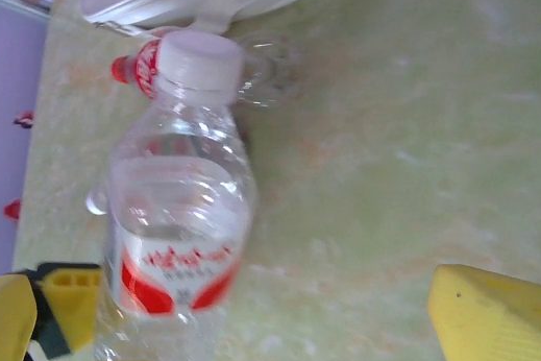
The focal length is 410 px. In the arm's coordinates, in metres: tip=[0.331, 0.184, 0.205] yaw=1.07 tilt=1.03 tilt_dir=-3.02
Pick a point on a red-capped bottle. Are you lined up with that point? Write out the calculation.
Red-capped bottle: pixel (134, 65)
Spot straight below the gripper: (476, 274)
Error right in the picture ≈ -0.236 m
Error up in the picture ≈ 0.196 m
Picture right, in the arm's axes = (cos(yaw), sin(yaw)) = (cos(1.07), sin(1.07)) = (0.480, 0.877)
Picture up, in the arm's axes = (-sin(yaw), cos(yaw)) = (-0.877, 0.480)
Move = error right × picture right + error up × picture up = -0.236 × (0.480, 0.877) + 0.196 × (-0.877, 0.480) = (-0.285, -0.113) m
Goal = tip + move = (0.331, 0.184) + (-0.285, -0.113) = (0.046, 0.071) m
Distance to move = √((-0.285)² + (-0.113)²) = 0.307 m
Lined up (within 0.02 m)? 0.307 ≥ 0.02, so no
